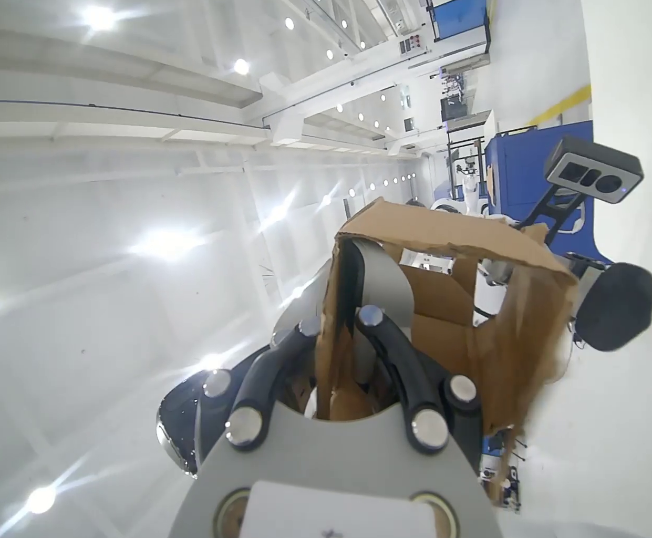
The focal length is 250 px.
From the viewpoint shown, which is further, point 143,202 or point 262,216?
point 262,216

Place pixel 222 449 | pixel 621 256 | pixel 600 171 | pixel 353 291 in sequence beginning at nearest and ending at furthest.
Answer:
pixel 222 449 → pixel 353 291 → pixel 600 171 → pixel 621 256

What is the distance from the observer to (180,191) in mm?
3599

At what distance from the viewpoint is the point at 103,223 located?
2.936 metres

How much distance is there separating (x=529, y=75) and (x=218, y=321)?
17.577 ft

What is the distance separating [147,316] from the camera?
10.463 ft

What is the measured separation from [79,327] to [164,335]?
89.7 centimetres

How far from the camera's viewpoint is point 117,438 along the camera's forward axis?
2.834 meters

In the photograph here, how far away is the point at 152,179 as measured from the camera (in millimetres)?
3333

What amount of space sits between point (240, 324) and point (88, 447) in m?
2.223

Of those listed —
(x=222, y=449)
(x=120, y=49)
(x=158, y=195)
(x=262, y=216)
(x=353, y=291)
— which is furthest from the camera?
(x=262, y=216)

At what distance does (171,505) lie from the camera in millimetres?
3060

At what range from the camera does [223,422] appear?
69mm

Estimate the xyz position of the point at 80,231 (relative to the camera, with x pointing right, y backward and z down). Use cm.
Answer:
(-278.7, -276.6, -42.2)

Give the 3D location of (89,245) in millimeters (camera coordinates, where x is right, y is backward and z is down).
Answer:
(-2715, -2823, -265)

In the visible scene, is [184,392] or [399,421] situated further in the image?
[184,392]

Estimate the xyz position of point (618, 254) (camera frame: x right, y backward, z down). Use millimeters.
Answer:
(587, -446, -27)

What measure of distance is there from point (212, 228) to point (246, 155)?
1.553 meters

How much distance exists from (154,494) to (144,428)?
81.7cm

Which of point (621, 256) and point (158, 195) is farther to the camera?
point (158, 195)

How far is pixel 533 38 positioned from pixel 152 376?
6.140 metres

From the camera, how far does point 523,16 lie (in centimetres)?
264.0

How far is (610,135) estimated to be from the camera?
0.432 meters
